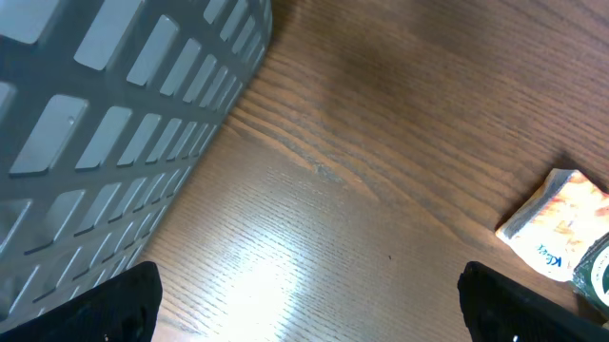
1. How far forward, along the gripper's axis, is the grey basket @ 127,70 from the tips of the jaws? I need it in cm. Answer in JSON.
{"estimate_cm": 3.6}
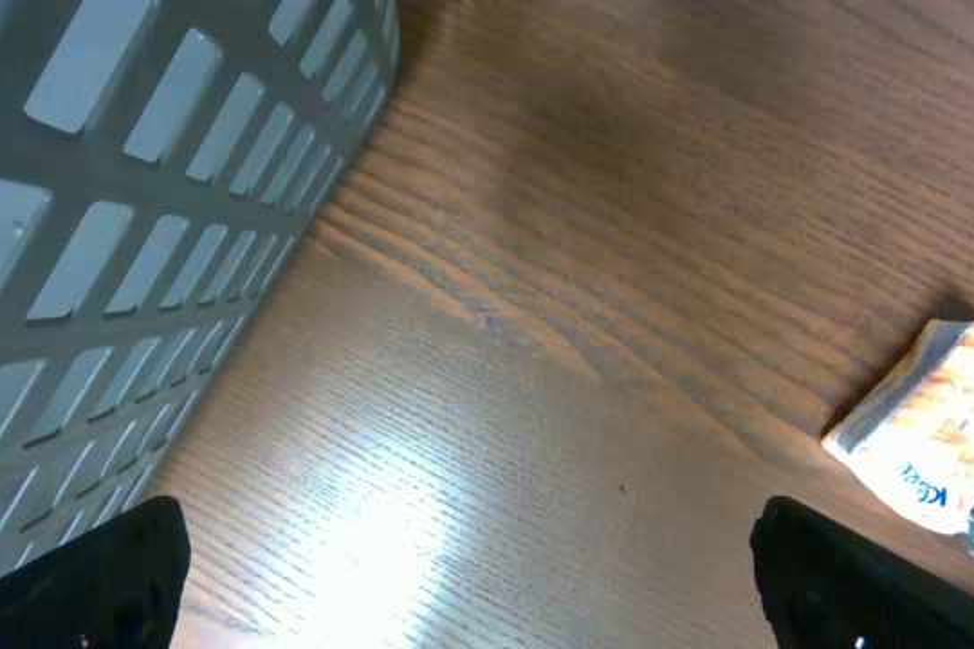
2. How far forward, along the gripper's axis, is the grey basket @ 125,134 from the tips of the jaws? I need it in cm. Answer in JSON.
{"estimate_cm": 4.9}
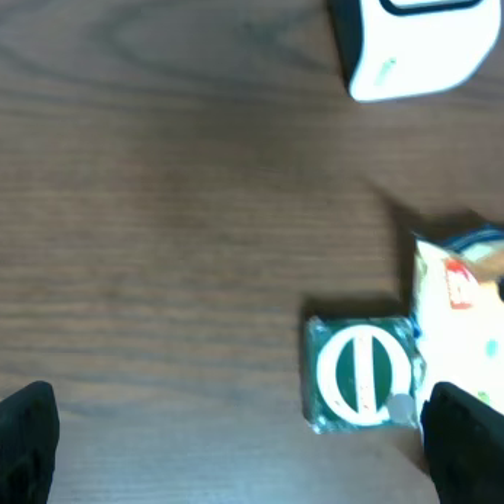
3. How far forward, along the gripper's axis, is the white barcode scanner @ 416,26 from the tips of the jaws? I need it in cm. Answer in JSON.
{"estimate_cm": 22.9}
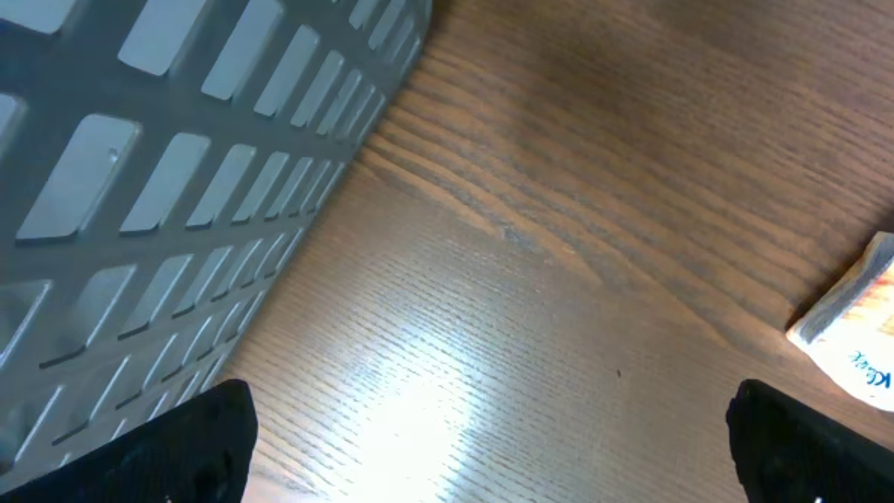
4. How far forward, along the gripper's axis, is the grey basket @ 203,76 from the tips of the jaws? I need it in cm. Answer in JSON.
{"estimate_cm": 3.6}
